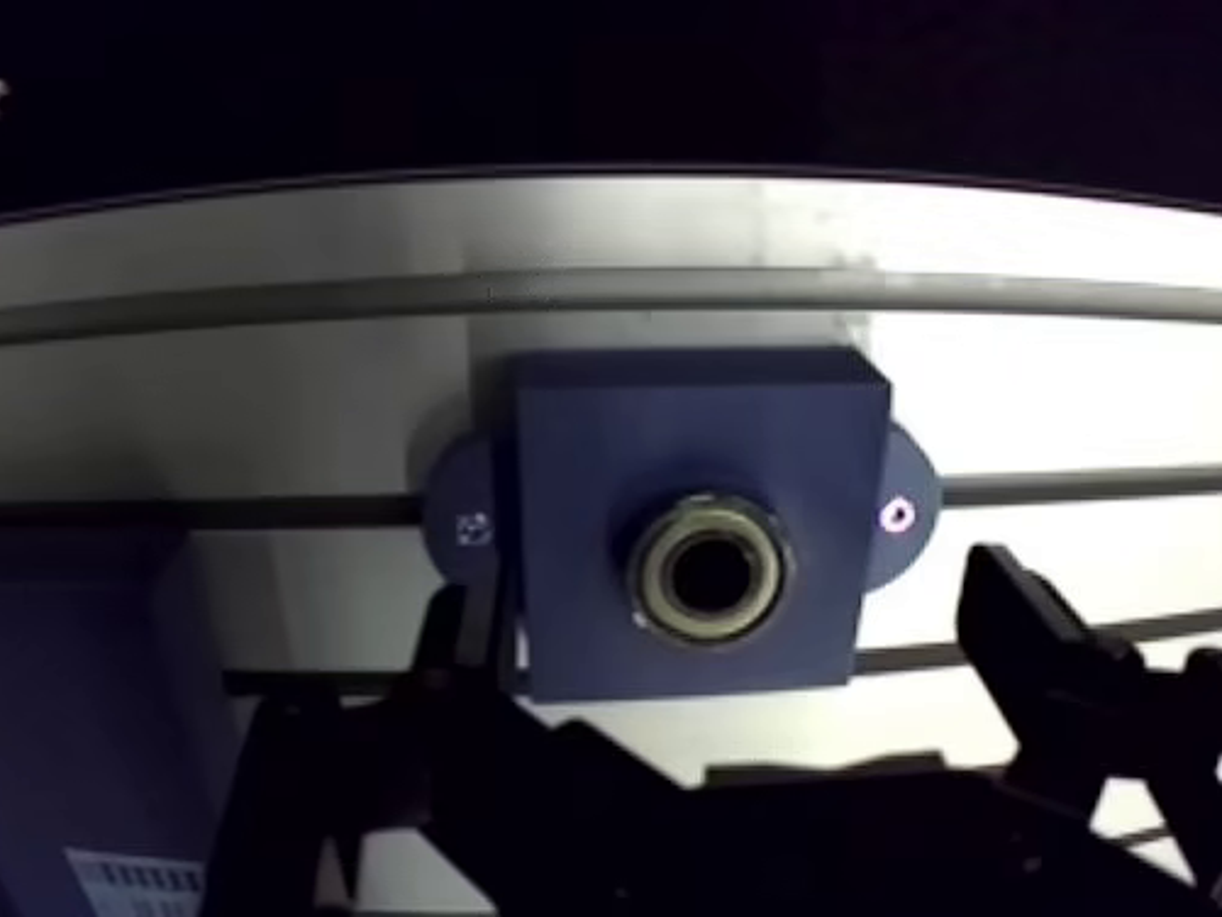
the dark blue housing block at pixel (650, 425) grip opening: 7.4 centimeters
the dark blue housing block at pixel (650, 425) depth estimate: 18.0 centimeters
